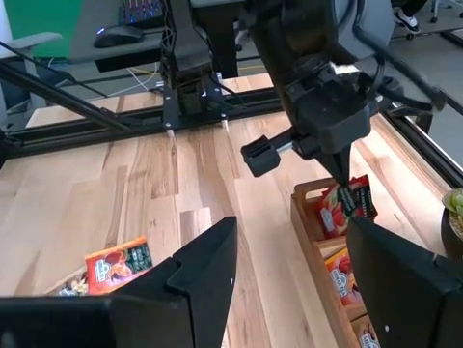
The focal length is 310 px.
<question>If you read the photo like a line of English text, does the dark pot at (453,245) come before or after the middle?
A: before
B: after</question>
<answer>B</answer>
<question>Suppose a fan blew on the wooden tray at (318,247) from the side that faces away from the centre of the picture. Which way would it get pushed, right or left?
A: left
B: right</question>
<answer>A</answer>
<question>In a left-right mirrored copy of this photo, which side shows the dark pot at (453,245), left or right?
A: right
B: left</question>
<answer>B</answer>
